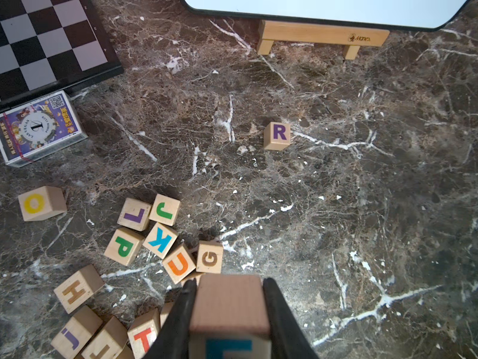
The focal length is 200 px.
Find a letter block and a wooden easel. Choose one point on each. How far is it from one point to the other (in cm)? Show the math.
Letter block: pixel (85, 282), depth ≈ 21.8 cm
Wooden easel: pixel (356, 38), depth ≈ 29.5 cm
Offset across the image ≈ 45.5 cm
Depth offset = 29.5 − 21.8 = 7.7 cm
Total distance = √(offset across the image² + depth offset²) = √(45.5² + 7.7²) = 46.1 cm
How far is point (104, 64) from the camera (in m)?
0.263
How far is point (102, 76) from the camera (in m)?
0.276
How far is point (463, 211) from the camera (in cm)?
33.3
